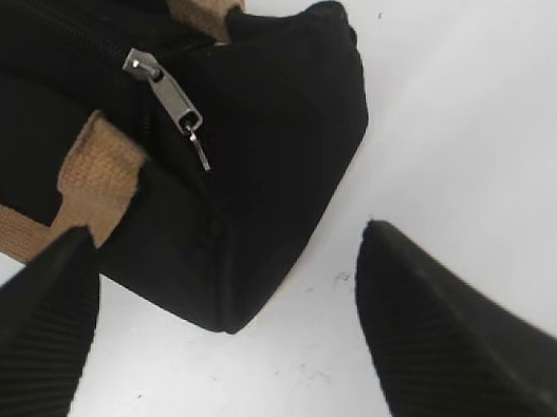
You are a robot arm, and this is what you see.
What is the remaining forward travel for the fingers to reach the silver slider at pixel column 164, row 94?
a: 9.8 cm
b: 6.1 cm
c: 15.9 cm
b
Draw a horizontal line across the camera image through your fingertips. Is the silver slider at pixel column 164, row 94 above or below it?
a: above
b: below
a
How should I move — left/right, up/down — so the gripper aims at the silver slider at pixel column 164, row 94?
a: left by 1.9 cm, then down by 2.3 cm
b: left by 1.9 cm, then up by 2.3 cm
b
